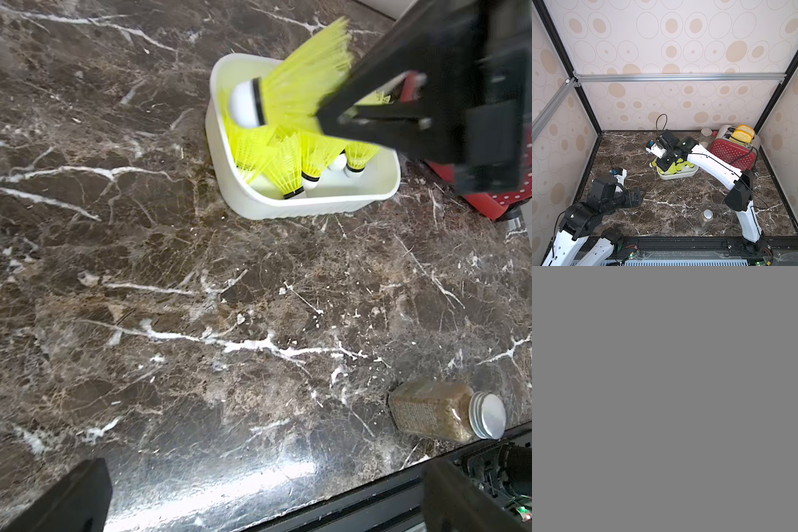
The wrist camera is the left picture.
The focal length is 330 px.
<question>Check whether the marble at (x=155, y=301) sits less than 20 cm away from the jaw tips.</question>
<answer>no</answer>
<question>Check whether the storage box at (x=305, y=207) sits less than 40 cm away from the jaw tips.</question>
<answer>yes</answer>
